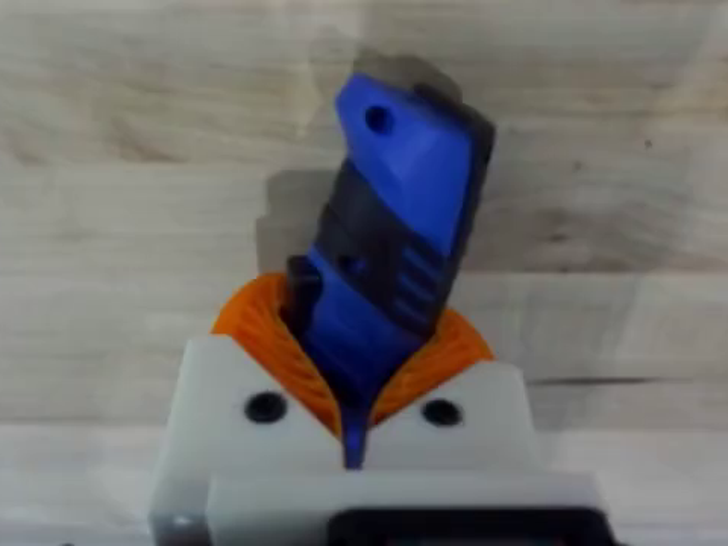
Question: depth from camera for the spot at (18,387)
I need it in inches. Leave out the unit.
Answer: 9.6

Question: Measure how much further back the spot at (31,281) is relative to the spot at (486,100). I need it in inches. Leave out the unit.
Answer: 1.4

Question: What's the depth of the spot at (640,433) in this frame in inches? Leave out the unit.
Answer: 10.6

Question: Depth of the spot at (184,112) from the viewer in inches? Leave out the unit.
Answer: 6.8

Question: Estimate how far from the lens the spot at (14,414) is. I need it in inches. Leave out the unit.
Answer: 10.0

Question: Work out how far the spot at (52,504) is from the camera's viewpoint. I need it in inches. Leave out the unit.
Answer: 11.6

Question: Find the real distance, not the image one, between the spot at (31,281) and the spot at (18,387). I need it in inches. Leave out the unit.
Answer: 2.5

